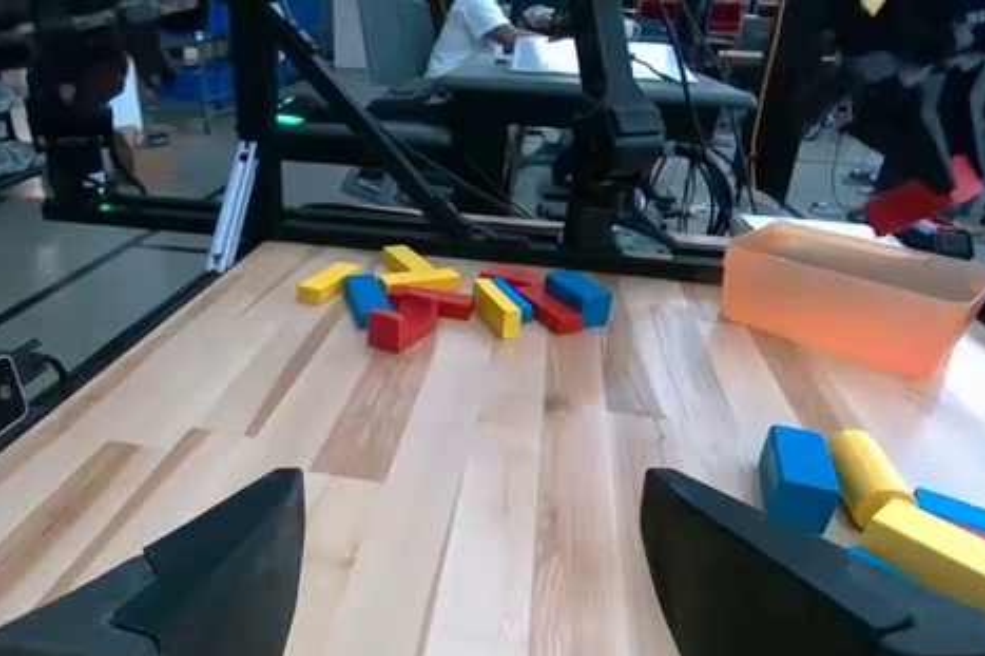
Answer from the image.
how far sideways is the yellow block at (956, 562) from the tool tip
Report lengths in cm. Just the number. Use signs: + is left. -24.3
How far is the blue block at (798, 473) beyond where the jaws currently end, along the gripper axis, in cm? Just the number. 22.6
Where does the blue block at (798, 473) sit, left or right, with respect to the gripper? right
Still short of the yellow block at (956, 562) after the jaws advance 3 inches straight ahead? Yes.
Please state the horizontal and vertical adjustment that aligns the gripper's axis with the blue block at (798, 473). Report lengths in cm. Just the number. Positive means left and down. [-19.5, 11.5]
